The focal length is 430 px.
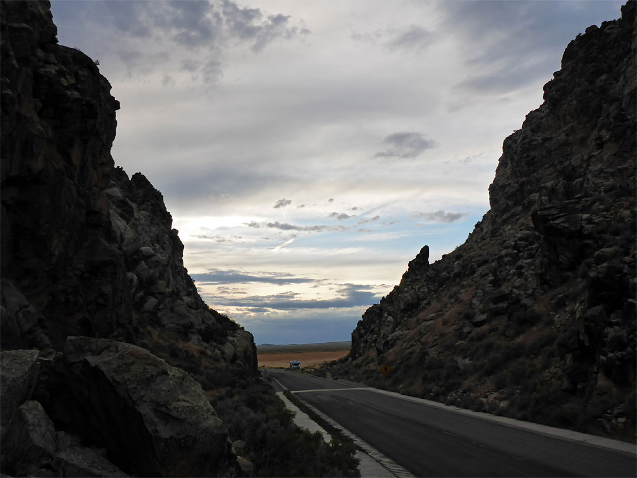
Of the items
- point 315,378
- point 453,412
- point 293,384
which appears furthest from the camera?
point 315,378

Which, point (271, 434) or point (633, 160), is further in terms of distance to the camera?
point (633, 160)

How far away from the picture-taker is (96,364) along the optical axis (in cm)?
860

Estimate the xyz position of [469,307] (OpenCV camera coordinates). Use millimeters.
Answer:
(15123, 6895, 43594)

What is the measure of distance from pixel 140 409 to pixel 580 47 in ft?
193

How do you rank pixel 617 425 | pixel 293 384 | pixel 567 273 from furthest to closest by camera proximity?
pixel 293 384
pixel 567 273
pixel 617 425

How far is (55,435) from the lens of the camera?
27.0 ft

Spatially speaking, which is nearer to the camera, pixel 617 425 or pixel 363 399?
pixel 617 425

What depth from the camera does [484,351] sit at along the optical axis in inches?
1318

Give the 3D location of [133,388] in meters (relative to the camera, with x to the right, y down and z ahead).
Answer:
(-3.51, 2.83, 8.21)

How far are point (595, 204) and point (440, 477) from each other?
26314mm

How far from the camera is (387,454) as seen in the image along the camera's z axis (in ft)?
49.3

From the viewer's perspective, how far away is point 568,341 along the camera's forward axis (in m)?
23.6

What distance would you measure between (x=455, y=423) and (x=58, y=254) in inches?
769

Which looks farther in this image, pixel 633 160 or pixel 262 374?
pixel 262 374

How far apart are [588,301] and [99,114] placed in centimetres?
2734

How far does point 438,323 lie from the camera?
47188mm

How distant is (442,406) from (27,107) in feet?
89.5

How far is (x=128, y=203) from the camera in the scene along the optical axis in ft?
140

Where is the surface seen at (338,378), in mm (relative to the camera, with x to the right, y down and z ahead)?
(2748, 19397, 60406)

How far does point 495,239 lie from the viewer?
55.2m

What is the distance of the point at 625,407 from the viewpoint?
54.4 ft

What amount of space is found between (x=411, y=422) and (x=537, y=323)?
51.3 ft
